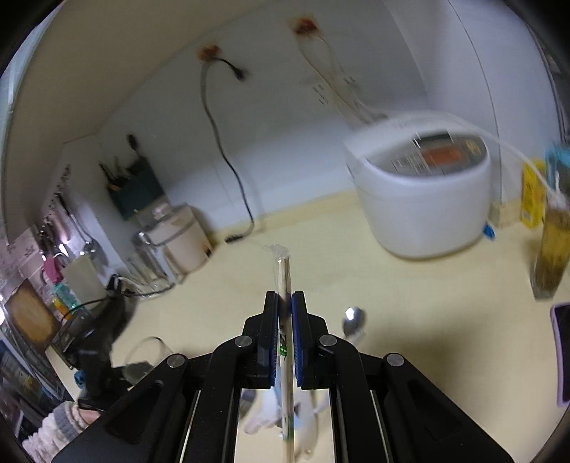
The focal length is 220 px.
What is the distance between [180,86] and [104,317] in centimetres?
72.6

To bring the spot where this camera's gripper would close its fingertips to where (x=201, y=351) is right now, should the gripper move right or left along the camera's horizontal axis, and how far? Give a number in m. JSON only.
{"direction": "left", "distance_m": 0.148}

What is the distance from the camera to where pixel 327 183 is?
60.3 centimetres

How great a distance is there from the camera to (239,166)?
614mm

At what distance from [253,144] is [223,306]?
0.437 m

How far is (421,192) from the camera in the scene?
233 millimetres

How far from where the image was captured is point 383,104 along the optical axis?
0.448m

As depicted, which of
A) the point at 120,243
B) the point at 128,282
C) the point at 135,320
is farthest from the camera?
the point at 120,243

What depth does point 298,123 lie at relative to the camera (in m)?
0.523

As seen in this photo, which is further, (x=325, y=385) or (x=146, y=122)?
(x=146, y=122)

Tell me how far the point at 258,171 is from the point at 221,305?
386mm

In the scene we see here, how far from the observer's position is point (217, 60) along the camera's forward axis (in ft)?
1.440

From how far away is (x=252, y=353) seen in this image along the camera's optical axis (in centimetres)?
7.5

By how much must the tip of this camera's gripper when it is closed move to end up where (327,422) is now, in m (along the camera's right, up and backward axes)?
(0.049, -0.159, -0.049)

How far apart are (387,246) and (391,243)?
2.0 centimetres

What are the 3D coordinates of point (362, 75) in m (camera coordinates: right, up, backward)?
(0.207, 0.436, -0.417)

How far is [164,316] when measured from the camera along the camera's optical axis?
1.630 feet

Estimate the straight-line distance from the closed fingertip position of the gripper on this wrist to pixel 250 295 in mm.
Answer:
331

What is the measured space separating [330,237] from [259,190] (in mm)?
266

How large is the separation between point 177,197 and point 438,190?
2.456ft

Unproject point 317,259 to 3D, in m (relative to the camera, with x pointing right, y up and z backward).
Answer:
(0.075, -0.033, -0.459)

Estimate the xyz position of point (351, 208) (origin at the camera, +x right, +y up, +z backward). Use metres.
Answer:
(0.198, 0.101, -0.600)

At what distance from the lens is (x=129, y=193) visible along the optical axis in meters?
0.624

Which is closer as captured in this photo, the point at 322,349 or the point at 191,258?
the point at 322,349

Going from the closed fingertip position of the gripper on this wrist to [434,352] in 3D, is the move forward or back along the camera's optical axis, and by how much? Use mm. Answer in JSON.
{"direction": "forward", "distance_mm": 62}

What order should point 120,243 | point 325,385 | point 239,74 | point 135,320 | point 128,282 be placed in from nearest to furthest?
point 325,385 → point 239,74 → point 135,320 → point 128,282 → point 120,243

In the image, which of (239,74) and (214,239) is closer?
(239,74)
